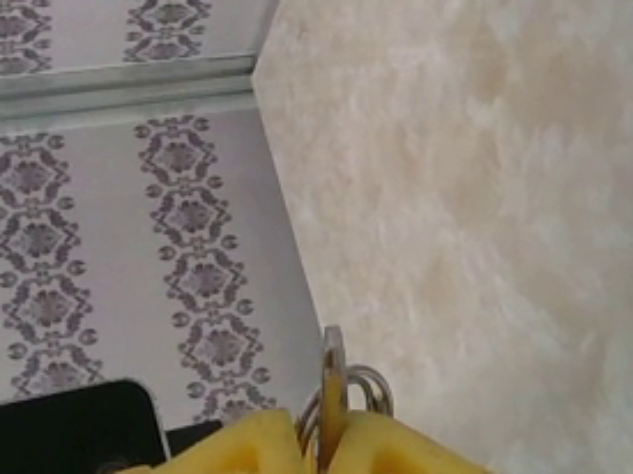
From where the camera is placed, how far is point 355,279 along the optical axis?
2.125 ft

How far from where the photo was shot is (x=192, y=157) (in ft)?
2.733

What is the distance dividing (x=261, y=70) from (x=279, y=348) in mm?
237

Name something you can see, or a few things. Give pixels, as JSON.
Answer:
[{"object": "flat key", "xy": [332, 369]}]

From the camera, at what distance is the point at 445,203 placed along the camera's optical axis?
49.7 cm

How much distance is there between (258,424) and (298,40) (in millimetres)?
604

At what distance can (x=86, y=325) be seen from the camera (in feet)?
2.489

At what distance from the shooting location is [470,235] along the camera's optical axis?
1.560 ft

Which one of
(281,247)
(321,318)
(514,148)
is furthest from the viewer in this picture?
(281,247)

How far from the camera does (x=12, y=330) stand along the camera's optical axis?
0.742 m

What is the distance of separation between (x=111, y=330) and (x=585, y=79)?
50.8 centimetres

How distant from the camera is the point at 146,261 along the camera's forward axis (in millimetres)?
790

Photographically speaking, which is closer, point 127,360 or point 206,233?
point 127,360

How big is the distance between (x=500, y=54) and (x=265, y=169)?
443mm

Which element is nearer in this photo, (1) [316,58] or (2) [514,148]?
(2) [514,148]

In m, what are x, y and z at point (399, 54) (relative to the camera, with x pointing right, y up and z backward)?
(0.048, 0.106, -0.516)

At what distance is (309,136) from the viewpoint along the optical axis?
0.686m

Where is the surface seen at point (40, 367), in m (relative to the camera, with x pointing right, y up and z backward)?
(-0.220, -0.102, -0.738)
